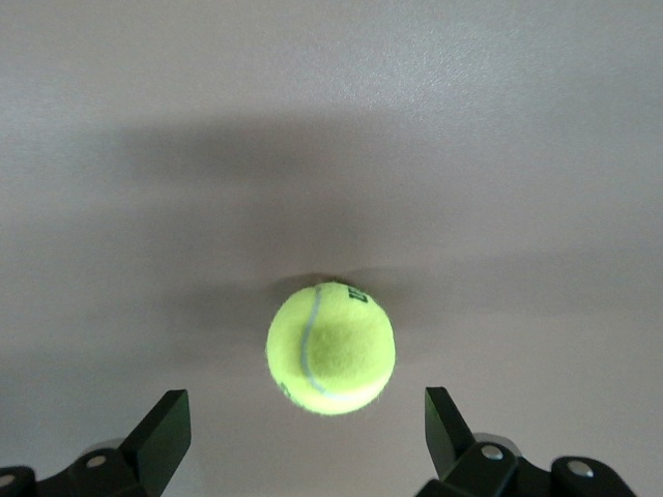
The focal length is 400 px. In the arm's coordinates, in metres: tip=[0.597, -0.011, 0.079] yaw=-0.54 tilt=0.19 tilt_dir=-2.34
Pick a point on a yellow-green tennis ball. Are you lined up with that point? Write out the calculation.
Yellow-green tennis ball: at (329, 339)
Spot straight below the gripper: (312, 363)
Error right in the image ≈ 0.008 m
Error up in the image ≈ 0.010 m
Image right, in the arm's axes = (cos(yaw), sin(yaw)) = (cos(-0.54), sin(-0.54)) = (0.858, -0.514)
Image up, in the arm's axes = (-sin(yaw), cos(yaw)) = (0.514, 0.858)
Move = error right × image right + error up × image up = 0.008 × (0.858, -0.514) + 0.010 × (0.514, 0.858) = (0.012, 0.004) m
Goal = tip + move = (0.597, -0.011) + (0.012, 0.004) = (0.609, -0.007) m
Length of the move = √(0.012² + 0.004²) = 0.013 m
Lined up (within 0.02 m)? 0.013 < 0.02, so yes
